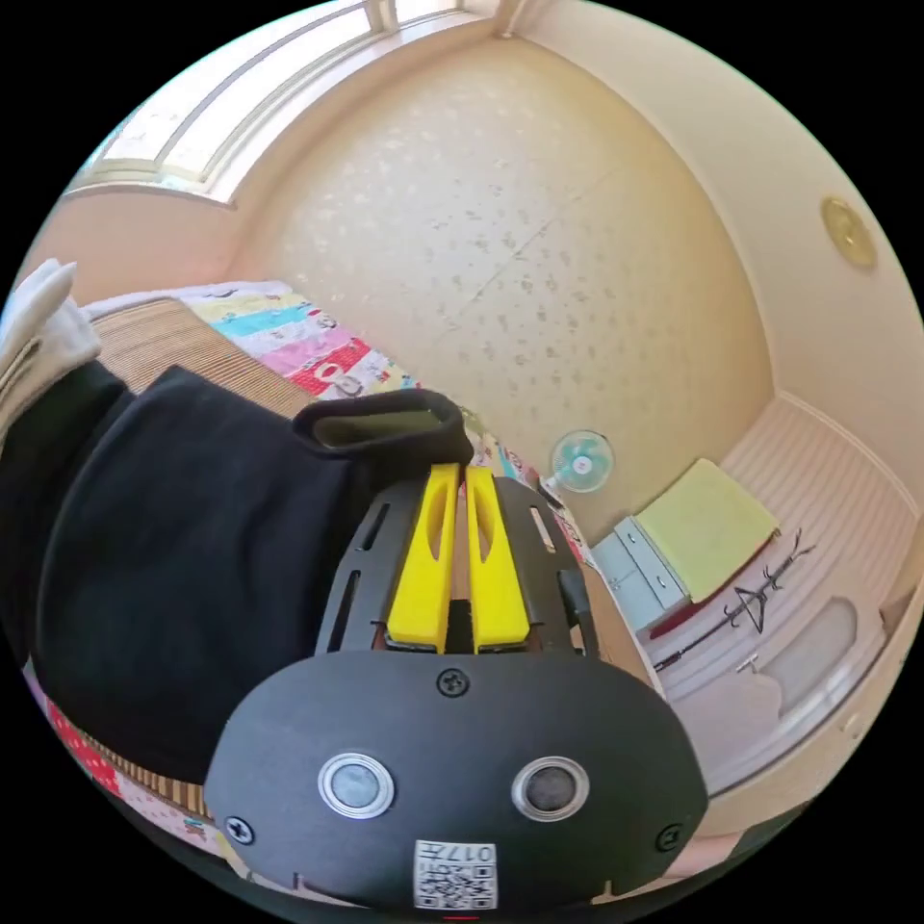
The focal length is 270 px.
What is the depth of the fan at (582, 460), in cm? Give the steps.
Physical size ≈ 38.4 cm
Opposite edges: (571, 490), (593, 431)
Size in pixels = √((593 - 571)² + (490 - 431)²) = 63 px
Depth = focal length × physical size / size in pixels = 270 × 38.4 / 63 = 164.6 cm
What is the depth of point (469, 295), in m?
1.329
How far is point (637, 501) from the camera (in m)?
2.241
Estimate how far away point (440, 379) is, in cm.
155.5
